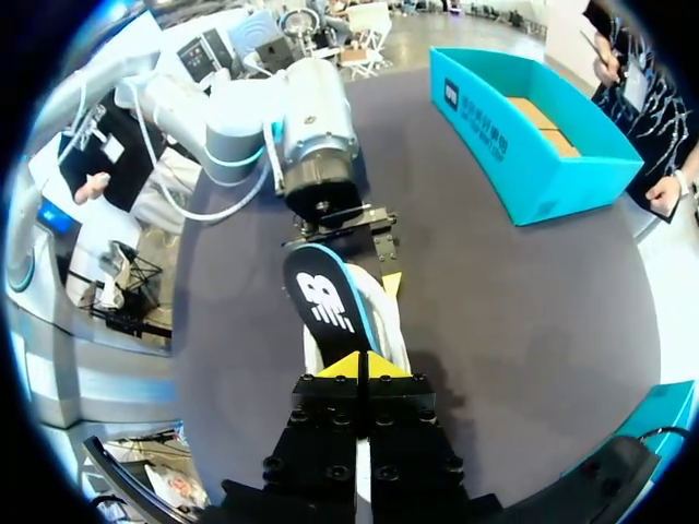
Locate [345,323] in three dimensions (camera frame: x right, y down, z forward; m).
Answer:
(-0.014, 0.040, 0.165)

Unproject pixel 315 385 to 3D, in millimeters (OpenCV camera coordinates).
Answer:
(-20, 47, 83)

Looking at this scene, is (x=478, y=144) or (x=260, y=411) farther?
(x=478, y=144)

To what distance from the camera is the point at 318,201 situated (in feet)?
0.65

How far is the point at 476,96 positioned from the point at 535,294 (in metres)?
0.29

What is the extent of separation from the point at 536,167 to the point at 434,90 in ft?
1.07

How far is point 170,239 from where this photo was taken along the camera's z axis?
1.61 metres

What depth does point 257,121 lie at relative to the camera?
0.22 metres

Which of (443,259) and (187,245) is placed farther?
(187,245)

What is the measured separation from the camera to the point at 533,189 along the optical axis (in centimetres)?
21.1

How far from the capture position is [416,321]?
0.27 metres

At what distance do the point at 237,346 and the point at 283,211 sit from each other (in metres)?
0.23

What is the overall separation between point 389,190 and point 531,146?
0.22 m

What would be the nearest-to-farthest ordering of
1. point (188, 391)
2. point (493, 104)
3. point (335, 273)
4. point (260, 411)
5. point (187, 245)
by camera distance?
point (335, 273)
point (493, 104)
point (260, 411)
point (188, 391)
point (187, 245)

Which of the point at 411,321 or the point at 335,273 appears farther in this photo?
the point at 411,321

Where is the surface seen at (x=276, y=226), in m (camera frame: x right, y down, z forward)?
(-0.145, -0.069, 0.354)

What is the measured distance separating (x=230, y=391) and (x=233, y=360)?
0.05 m

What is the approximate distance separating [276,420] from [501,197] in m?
0.46

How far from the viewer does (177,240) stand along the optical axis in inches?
61.88

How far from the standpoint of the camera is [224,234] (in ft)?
1.24

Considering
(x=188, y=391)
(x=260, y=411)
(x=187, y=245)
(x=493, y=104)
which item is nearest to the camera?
(x=493, y=104)

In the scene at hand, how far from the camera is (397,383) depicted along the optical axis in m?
0.09

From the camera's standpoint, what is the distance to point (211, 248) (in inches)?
14.75
